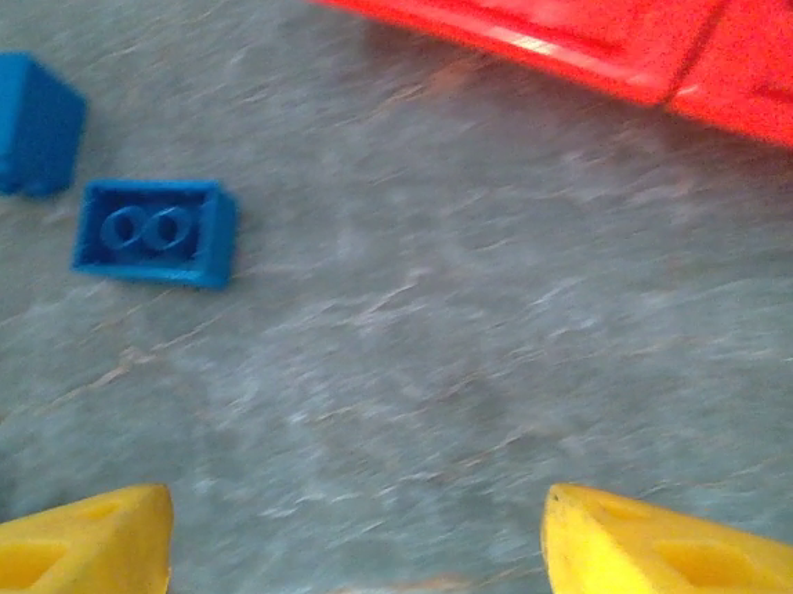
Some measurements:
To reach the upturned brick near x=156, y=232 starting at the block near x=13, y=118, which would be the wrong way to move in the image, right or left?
Left
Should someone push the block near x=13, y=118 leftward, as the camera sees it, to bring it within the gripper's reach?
No
